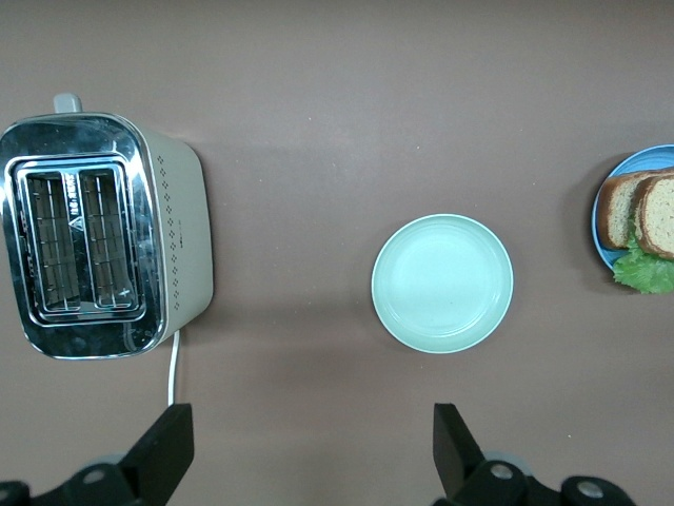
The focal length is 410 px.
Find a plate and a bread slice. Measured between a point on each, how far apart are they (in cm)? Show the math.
Plate: at (443, 269), depth ~ 58.7 cm
Bread slice: at (654, 197), depth ~ 51.2 cm
Gap across the image ~ 26.6 cm
Depth gap = 58.7 - 51.2 = 7.5 cm
Straight-line distance = sqrt(gap across the image**2 + depth gap**2) = sqrt(26.6**2 + 7.5**2) = 27.6 cm
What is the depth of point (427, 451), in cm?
62.7
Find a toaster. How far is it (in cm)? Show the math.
Position in the image: (106, 226)
Edges: (91, 113), (123, 355)
Apparent size = sqrt((123 - 91)**2 + (355 - 113)**2) = 244 px
Real size ~ 24.2 cm
Depth = focal length * real size / apparent size = 410 * 24.2 / 244 = 40.7 cm
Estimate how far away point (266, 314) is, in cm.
60.0
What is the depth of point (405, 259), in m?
0.585
